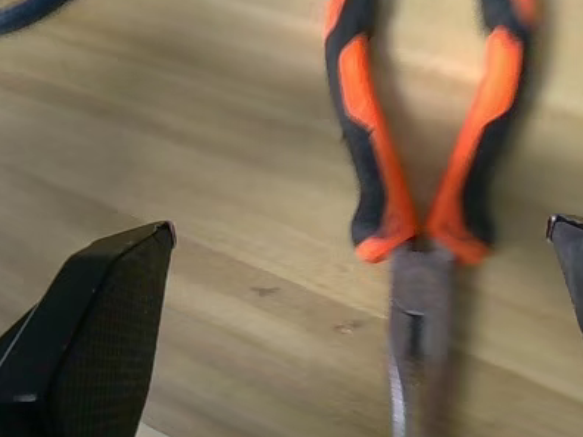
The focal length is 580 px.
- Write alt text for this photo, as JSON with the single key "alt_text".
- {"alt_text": "Pliers with orange and black handles lying open on a wooden surface, with black gripper fingers at the left and right edges."}
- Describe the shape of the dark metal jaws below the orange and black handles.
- long and narrow
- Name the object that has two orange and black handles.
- pliers
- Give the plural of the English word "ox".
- oxen
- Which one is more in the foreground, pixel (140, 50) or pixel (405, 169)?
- Between pixel (405, 169) and pixel (140, 50), the nearer to the camera turns out to be pixel (405, 169).
